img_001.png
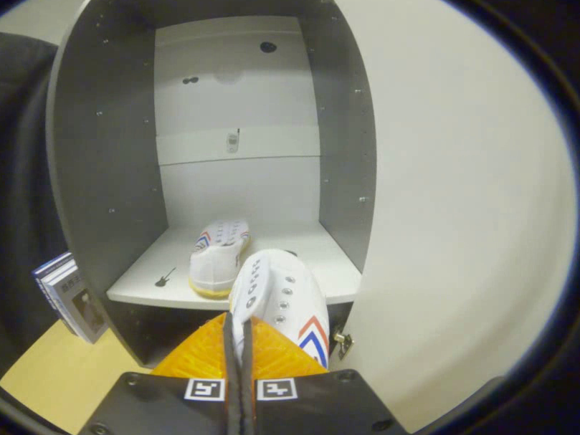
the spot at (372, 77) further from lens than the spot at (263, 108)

No.

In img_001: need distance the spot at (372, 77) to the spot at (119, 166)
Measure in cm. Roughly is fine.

~37cm.

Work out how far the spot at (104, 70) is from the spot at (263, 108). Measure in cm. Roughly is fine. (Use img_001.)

~32cm.

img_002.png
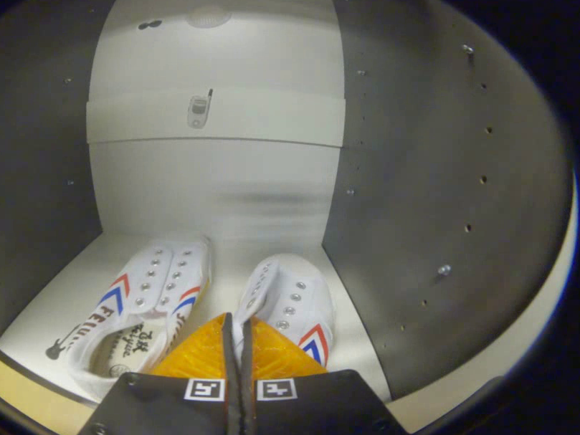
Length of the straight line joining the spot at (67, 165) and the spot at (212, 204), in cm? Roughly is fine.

~21cm.

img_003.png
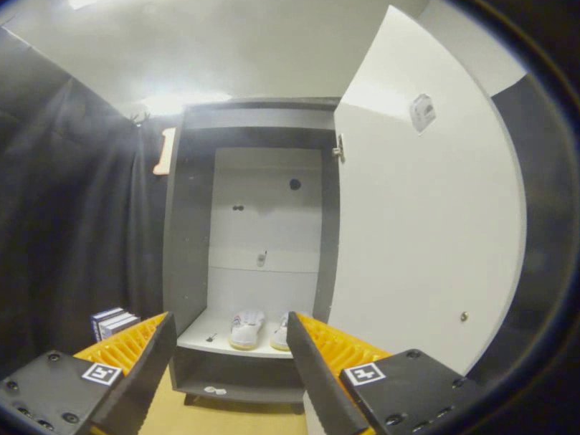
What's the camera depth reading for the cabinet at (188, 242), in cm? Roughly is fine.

~51cm.

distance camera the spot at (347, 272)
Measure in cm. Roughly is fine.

~40cm.

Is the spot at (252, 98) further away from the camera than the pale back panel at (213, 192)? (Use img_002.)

No.

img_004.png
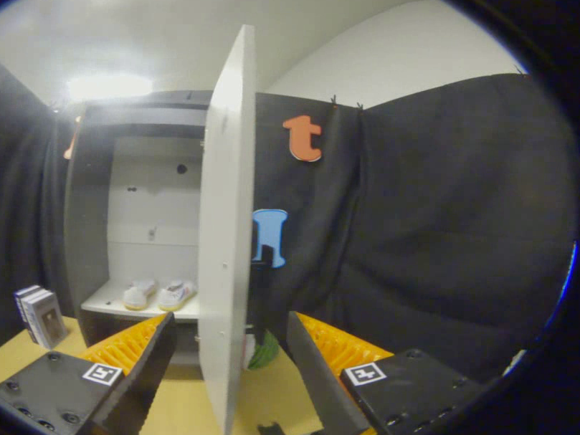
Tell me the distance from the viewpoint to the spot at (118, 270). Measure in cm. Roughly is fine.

~65cm.

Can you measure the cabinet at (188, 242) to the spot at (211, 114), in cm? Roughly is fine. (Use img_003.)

~35cm.

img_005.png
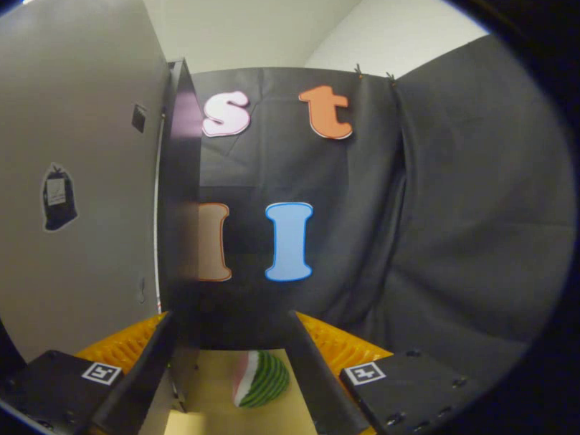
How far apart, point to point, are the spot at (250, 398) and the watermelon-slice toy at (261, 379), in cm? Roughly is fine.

~7cm.

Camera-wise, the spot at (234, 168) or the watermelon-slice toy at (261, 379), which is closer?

The watermelon-slice toy at (261, 379).

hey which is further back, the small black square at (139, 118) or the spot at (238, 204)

The spot at (238, 204).

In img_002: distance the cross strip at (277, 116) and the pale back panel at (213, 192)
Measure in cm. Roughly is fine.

~14cm.

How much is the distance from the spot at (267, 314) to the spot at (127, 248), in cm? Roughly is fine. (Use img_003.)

~69cm.

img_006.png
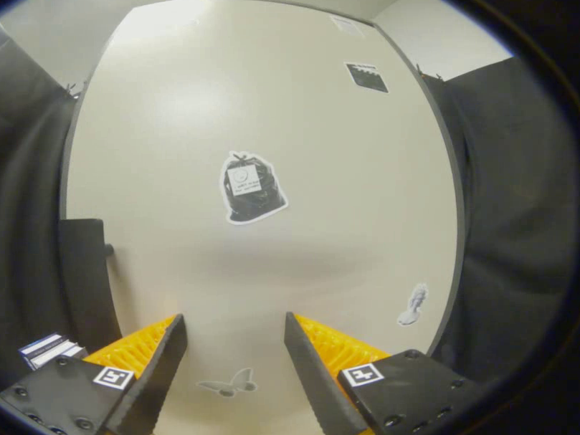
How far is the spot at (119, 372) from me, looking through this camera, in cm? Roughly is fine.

~5cm.

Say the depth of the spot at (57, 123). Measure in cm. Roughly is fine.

~45cm.

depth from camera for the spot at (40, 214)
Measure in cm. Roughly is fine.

~41cm.

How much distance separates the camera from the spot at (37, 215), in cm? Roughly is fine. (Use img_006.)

~40cm.

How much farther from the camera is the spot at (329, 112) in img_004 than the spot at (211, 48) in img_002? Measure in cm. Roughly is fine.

92cm.

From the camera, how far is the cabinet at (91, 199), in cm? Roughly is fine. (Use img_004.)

~49cm.

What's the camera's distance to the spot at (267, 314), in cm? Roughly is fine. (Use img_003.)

~68cm.

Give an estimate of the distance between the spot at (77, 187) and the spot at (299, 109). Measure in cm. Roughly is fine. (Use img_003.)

~85cm.

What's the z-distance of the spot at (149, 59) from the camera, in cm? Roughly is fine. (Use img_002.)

~19cm.

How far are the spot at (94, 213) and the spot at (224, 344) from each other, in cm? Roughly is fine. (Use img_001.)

~26cm.

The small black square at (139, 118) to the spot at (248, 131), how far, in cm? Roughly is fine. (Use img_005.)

~56cm.

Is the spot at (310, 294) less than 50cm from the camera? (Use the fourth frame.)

No.

